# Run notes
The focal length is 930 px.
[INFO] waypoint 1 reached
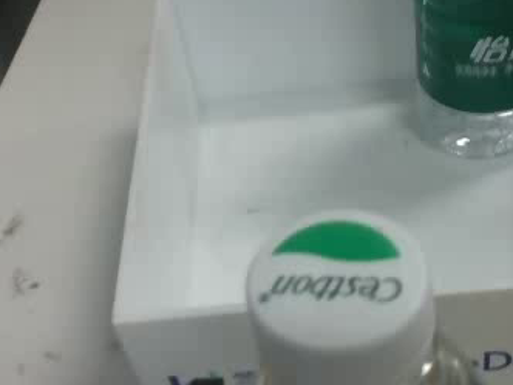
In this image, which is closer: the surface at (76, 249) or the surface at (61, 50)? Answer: the surface at (76, 249)
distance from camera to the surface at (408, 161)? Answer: about 436 millimeters
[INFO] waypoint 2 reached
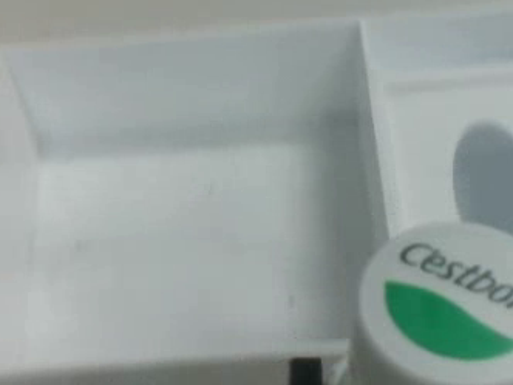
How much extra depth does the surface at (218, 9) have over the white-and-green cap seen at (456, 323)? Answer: about 475 millimeters
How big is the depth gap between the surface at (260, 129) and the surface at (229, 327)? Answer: about 74 millimeters
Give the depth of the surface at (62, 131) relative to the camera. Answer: about 557 millimeters
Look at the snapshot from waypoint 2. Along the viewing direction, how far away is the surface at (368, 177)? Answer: about 508 millimeters
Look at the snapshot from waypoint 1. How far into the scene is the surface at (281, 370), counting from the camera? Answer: about 159 millimeters
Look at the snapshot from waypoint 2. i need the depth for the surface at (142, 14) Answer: about 627 millimeters
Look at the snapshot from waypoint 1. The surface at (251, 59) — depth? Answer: about 464 millimeters
